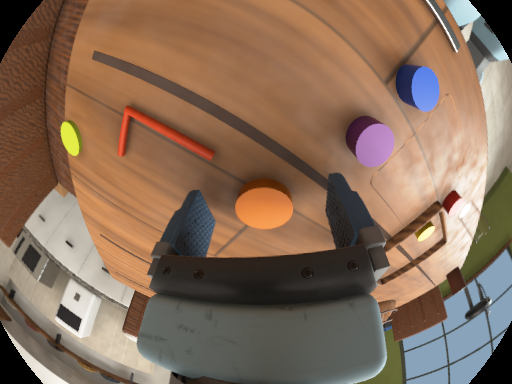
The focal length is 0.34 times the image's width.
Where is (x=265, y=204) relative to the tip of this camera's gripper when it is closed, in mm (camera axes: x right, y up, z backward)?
(0, -3, -6)

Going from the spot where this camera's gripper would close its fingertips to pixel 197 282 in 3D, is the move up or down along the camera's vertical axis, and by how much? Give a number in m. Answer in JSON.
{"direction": "down", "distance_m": 0.030}

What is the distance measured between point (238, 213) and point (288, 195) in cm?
4.5

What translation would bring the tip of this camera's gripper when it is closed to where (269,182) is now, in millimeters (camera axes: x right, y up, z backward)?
(3, 14, -1)

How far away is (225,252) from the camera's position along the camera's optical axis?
212 mm

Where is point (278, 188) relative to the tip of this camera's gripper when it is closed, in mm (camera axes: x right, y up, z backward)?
(10, 9, 1)

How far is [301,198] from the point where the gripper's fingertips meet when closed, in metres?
0.036

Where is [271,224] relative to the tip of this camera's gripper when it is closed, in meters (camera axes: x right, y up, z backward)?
(0.007, -0.022, -0.021)

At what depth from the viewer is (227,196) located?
0.150 m

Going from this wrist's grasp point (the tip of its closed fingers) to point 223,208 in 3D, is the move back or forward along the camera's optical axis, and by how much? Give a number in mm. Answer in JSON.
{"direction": "forward", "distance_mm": 29}

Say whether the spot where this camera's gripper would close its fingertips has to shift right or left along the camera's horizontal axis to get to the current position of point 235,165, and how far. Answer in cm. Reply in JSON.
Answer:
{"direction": "left", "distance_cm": 2.3}

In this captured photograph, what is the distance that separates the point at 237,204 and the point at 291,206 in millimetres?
44

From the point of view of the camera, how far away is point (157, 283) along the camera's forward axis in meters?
0.061

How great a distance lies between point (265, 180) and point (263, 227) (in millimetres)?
47

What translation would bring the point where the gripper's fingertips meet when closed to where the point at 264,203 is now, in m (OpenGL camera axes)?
(0.000, -0.002, -0.005)

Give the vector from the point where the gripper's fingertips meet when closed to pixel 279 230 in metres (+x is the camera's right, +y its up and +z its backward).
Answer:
(0.017, -0.033, -0.045)

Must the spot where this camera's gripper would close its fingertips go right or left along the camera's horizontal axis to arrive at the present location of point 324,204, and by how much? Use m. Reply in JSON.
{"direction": "right", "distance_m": 0.056}

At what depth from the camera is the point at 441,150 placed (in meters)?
0.096

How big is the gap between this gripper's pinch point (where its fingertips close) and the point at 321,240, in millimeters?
100

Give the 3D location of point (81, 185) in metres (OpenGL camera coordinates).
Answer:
(-0.251, 0.009, -0.157)
